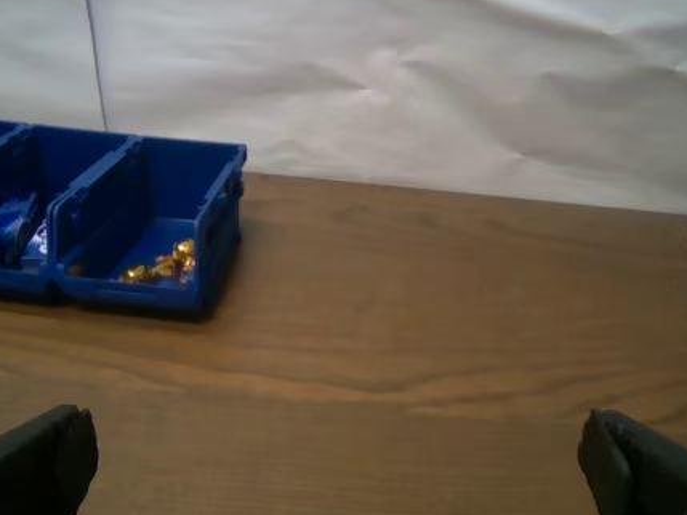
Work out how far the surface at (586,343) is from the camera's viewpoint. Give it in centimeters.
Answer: About 40 cm.
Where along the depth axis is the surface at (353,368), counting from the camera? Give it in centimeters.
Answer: Roughly 35 cm.
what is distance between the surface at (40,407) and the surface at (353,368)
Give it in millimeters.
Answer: About 187 mm apart.
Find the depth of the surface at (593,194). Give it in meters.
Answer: Maybe 0.61 m.
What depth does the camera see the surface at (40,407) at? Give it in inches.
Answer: About 12 in from the camera.
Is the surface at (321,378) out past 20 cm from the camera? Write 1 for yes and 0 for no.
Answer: 1
